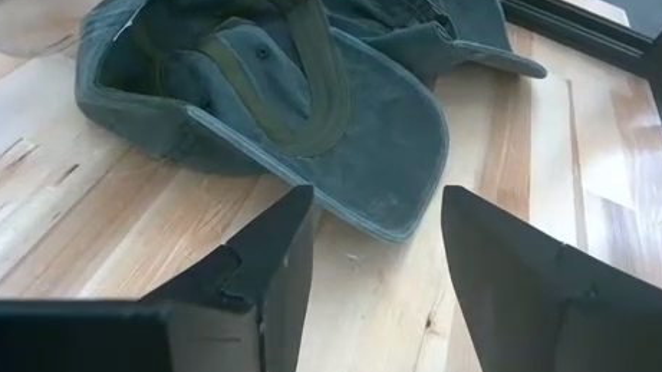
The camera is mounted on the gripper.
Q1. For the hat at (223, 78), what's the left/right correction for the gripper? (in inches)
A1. 3.4 to the left

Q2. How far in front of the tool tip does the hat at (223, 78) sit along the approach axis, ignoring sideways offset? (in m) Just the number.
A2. 0.195

